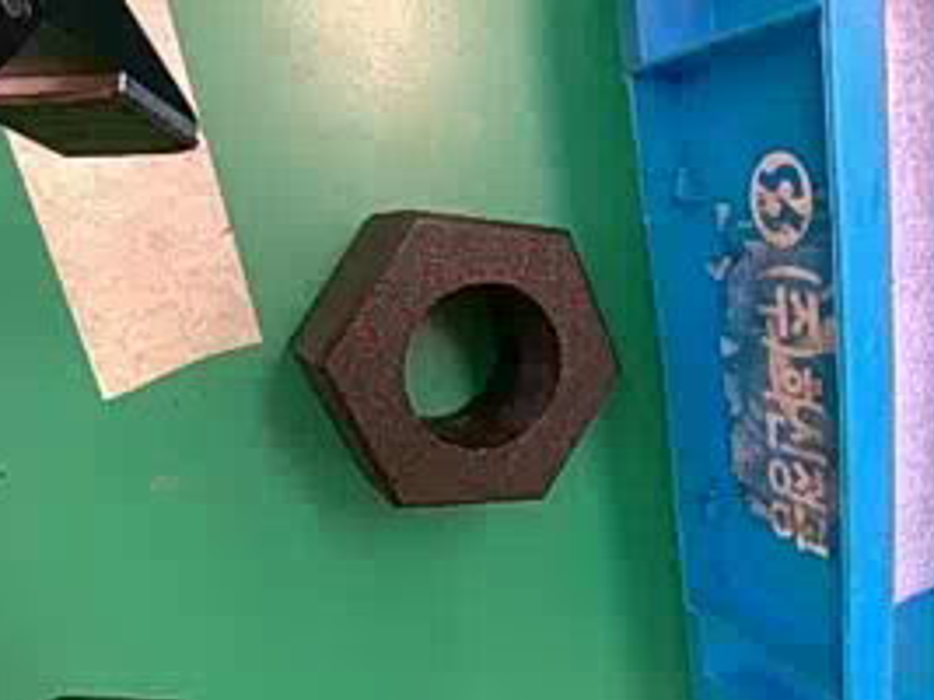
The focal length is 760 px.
To fit around the nut at (487,453), the fingers should spread 4 inches.
